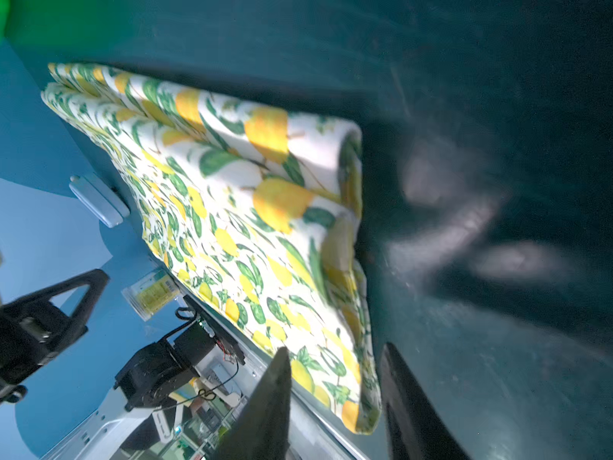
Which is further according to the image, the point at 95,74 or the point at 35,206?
the point at 35,206

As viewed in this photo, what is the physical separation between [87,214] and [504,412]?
0.771 metres

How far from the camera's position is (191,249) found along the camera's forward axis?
0.805 ft

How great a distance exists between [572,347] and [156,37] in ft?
0.645

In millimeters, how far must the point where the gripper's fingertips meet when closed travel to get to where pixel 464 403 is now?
69

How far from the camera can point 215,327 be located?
20.34 inches

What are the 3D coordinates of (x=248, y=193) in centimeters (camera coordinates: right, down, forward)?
(-2.1, -1.3, 9.7)

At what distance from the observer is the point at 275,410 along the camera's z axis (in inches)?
3.27

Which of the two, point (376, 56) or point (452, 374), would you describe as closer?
point (376, 56)

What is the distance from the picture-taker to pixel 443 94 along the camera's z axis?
0.058 metres

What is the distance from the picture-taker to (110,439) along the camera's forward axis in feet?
1.348

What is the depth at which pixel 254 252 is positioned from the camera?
6.19 inches

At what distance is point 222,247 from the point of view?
7.52 inches

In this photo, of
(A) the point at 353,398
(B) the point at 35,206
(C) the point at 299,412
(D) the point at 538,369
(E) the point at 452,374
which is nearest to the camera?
(D) the point at 538,369

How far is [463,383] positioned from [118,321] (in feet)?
2.877

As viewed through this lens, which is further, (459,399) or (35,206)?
(35,206)

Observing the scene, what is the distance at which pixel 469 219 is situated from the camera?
6.9 cm

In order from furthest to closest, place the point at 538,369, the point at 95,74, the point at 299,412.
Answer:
the point at 299,412 > the point at 95,74 > the point at 538,369

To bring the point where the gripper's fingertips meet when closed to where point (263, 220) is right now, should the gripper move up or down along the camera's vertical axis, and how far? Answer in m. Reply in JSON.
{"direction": "up", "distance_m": 0.051}

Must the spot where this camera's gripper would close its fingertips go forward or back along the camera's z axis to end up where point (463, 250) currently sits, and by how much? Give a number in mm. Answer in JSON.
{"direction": "back", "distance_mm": 21}

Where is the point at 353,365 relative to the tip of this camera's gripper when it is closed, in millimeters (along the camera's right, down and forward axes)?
(16, 16, 35)

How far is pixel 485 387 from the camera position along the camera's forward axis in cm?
9.8

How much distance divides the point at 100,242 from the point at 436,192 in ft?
2.559

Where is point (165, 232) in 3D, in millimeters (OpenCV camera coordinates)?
(-150, 2, 291)

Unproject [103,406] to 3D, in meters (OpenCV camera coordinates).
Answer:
(-0.318, 0.259, 0.444)

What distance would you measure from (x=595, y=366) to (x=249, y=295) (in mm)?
186

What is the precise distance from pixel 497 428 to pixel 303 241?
0.376 feet
